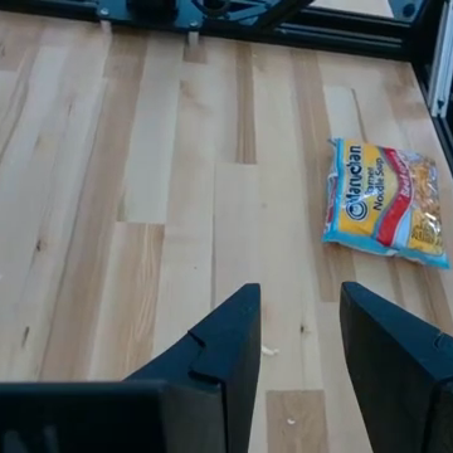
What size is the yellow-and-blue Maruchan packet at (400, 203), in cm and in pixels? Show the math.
Physical size ≈ 11.0 cm
Edges: (328, 189), (440, 212)
Apparent size = √((440 − 328)² + (212 − 189)²) = 114 px
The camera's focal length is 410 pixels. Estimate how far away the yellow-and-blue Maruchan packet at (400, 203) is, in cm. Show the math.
Depth = focal length × physical size / apparent size = 410 × 11.0 / 114 = 39.6 cm
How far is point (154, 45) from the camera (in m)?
0.512
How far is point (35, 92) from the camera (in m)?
0.438
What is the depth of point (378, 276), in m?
0.387
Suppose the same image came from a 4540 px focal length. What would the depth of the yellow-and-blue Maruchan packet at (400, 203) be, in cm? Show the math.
Depth = focal length × physical size / apparent size = 4540 × 11.0 / 114 = 438.1 cm
